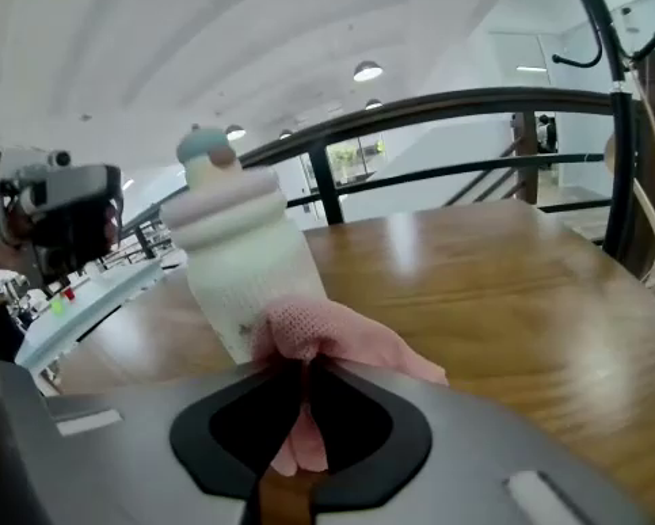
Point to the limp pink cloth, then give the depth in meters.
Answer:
(343,335), 0.108 meters

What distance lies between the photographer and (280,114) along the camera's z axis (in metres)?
5.325

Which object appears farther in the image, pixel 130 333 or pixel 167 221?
pixel 130 333

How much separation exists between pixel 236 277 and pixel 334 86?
654.7 centimetres

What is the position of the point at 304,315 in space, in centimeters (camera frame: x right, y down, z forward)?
(-1.2, 2.7, 10.3)

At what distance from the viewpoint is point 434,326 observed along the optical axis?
0.180 meters

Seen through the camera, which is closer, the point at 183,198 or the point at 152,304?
the point at 183,198

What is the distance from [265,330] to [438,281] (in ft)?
0.697

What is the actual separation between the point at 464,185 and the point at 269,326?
7.761 ft

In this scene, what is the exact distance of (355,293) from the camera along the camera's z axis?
10.12 inches

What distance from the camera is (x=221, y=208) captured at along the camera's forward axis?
0.262ft

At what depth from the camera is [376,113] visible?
0.530 metres

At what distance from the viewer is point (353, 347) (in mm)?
109

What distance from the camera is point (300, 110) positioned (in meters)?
5.383

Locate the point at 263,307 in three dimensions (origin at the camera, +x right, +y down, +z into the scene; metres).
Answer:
(-0.034, 0.024, 0.105)

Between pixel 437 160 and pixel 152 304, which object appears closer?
pixel 152 304

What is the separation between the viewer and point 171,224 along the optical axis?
81mm

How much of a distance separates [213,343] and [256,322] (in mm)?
175

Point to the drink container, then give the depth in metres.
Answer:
(235, 250), 0.086 metres
